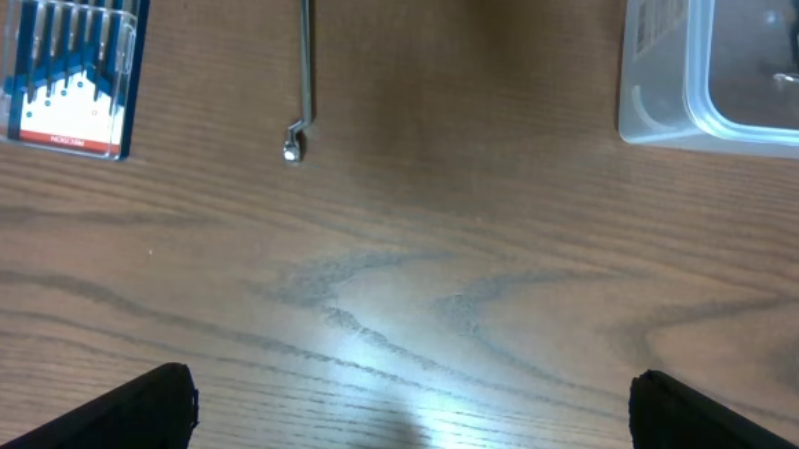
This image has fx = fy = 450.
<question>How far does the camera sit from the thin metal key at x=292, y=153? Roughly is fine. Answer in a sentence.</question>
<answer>Its depth is about 0.27 metres.</answer>
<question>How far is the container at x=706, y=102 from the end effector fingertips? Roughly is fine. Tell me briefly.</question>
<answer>0.16 metres from the fingertips.</answer>
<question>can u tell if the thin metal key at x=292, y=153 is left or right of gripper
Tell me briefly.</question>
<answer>Hmm, left.</answer>
